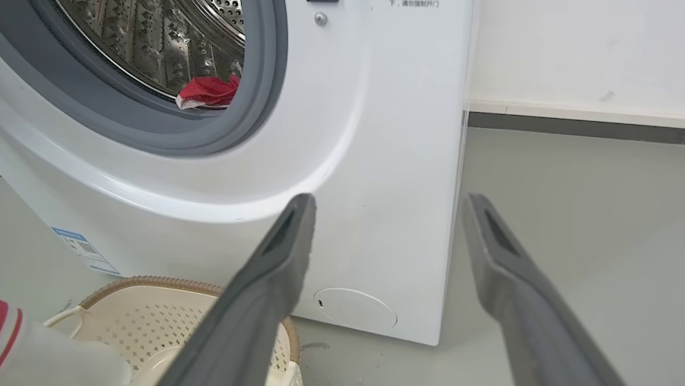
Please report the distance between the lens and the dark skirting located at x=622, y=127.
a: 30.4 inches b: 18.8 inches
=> a
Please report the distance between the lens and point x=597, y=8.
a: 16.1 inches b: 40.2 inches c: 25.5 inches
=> c
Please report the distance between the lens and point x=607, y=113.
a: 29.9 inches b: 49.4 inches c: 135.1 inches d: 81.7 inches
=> a
